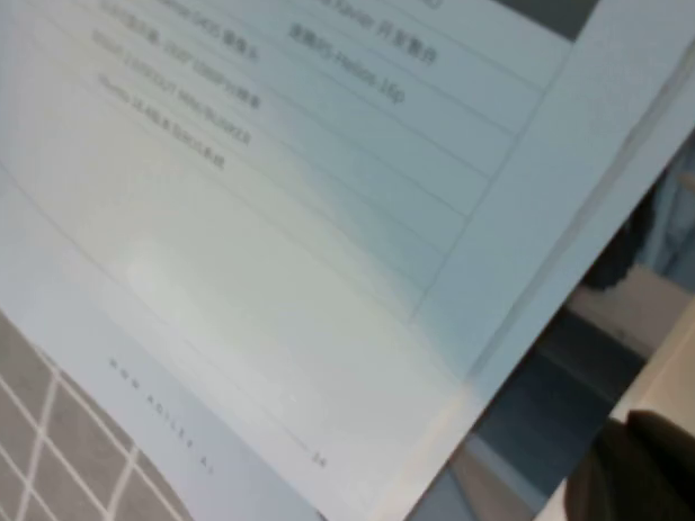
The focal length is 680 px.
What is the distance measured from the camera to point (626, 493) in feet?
0.284

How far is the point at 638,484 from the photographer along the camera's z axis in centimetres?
8.8

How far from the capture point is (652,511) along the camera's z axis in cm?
8.2

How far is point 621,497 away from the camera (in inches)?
3.37

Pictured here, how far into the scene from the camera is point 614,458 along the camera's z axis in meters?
0.096
